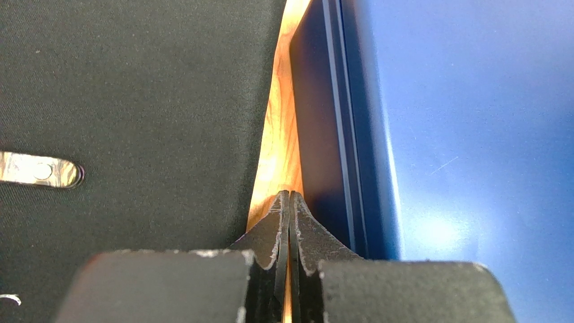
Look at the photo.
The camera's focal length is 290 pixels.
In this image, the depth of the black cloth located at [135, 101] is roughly 133mm.
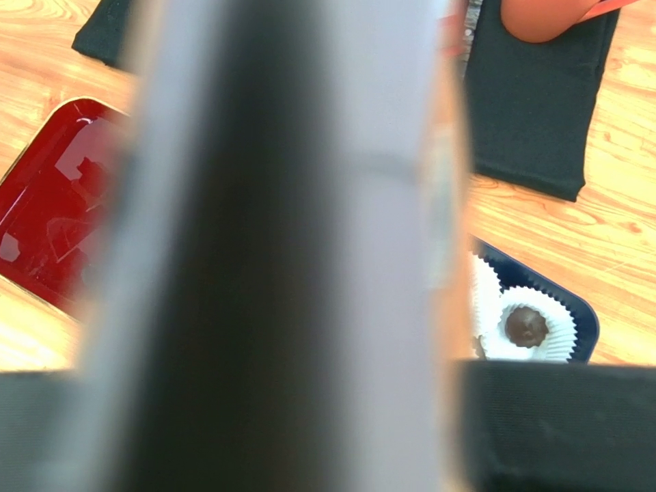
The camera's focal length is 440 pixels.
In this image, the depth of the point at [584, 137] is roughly 380mm.
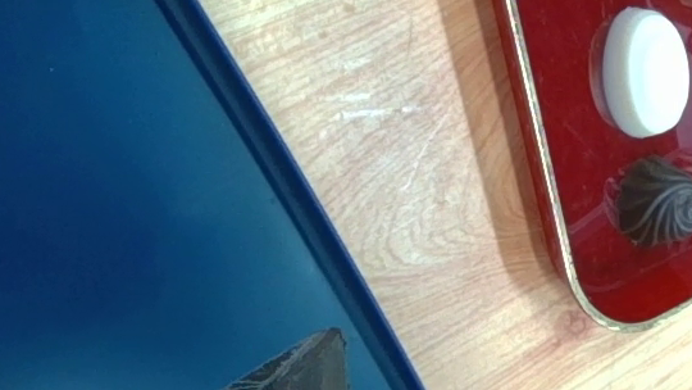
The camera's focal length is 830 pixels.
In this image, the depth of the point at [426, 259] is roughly 238mm.
